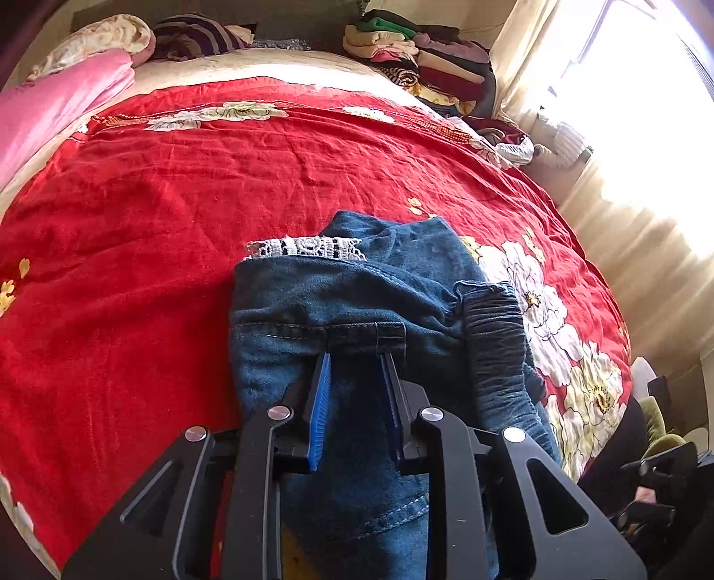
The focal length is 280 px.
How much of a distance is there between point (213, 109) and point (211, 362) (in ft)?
1.241

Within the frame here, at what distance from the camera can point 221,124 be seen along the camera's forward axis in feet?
0.873

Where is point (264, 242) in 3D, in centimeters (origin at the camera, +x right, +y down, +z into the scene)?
(-4.6, -2.7, 13.5)

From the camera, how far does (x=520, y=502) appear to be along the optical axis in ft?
0.131

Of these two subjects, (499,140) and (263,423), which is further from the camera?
(499,140)

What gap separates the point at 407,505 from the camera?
0.254 feet

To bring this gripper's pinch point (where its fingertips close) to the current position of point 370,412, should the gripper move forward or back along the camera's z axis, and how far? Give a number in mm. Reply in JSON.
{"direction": "back", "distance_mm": 28}

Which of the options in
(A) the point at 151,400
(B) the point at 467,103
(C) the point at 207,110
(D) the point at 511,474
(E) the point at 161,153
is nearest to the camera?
(D) the point at 511,474

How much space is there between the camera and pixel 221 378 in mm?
121

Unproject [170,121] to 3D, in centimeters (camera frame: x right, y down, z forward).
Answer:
(-25.3, -23.8, 25.8)

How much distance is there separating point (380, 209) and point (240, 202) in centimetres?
12.2

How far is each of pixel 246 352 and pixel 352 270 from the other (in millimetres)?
62

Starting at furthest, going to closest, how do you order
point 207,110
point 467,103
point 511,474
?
point 467,103
point 207,110
point 511,474

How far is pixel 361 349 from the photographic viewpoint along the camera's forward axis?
116 millimetres

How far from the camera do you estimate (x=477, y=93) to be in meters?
1.297

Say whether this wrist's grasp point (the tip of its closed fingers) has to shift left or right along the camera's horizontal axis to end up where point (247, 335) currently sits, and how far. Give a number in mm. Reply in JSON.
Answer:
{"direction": "left", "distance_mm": 46}

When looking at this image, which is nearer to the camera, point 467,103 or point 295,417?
point 295,417

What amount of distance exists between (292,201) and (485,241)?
7.68 inches

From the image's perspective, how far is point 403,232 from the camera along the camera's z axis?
197 millimetres

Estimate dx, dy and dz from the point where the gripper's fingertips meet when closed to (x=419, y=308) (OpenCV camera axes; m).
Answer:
(0.033, -0.027, 0.004)

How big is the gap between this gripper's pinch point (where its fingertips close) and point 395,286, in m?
0.044

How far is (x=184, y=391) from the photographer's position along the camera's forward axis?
111 mm

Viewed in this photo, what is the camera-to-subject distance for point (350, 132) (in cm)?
31.9

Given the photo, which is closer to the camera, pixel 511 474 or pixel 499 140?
pixel 511 474

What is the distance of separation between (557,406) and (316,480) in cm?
21.5

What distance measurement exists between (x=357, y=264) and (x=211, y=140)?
0.784 feet

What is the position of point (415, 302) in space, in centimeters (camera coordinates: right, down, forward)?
(3.1, 0.4, 13.5)
